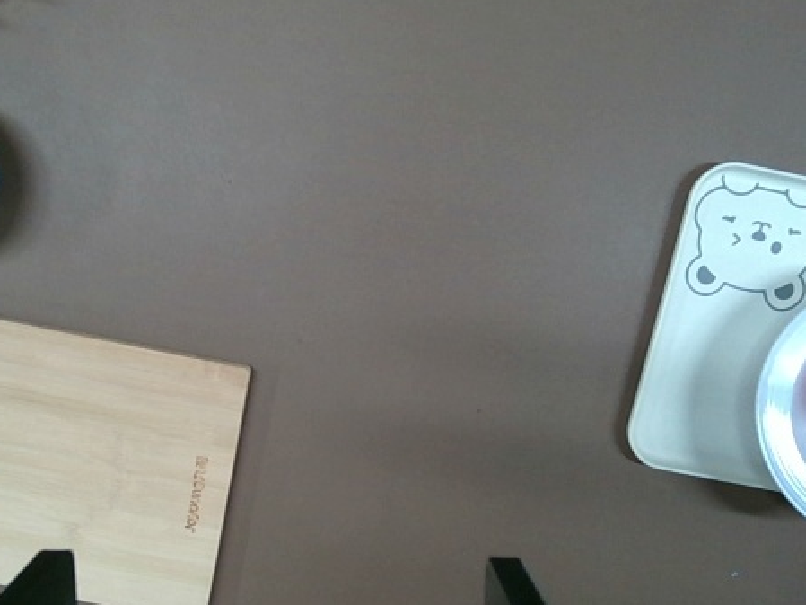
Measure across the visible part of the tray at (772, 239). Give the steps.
True size: about 26.6 cm
Opposite edges: (725, 480), (805, 177)
Size in the image = sqrt((805 - 725)^2 + (480 - 177)^2) = 313 px
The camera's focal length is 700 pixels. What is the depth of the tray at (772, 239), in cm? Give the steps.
Distance from the camera = focal length * true size / size in the image = 700 * 26.6 / 313 = 59.5 cm
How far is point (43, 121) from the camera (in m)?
0.57
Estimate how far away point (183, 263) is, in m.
0.59
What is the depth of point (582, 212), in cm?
58.2
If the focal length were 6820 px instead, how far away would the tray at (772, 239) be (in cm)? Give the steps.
Distance from the camera = focal length * true size / size in the image = 6820 * 26.6 / 313 = 579.6 cm
